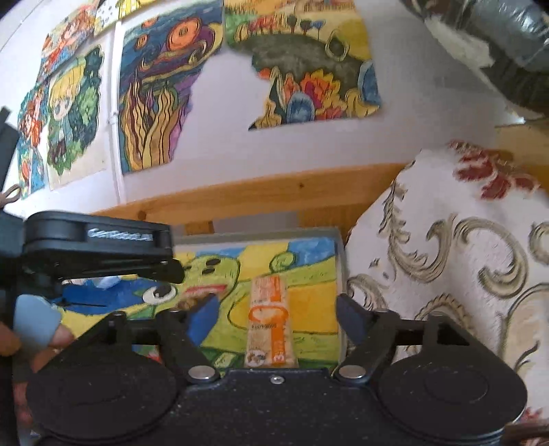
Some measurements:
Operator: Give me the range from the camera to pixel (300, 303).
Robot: 0.266 meters
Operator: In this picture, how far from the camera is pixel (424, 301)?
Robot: 0.177 meters
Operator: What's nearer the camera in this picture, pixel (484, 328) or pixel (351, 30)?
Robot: pixel (484, 328)
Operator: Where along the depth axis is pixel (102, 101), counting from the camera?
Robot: 0.432 meters
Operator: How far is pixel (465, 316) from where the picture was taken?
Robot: 0.124 meters
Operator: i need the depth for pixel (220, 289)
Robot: 0.313 meters
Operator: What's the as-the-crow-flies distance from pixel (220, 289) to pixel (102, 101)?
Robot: 0.522 meters
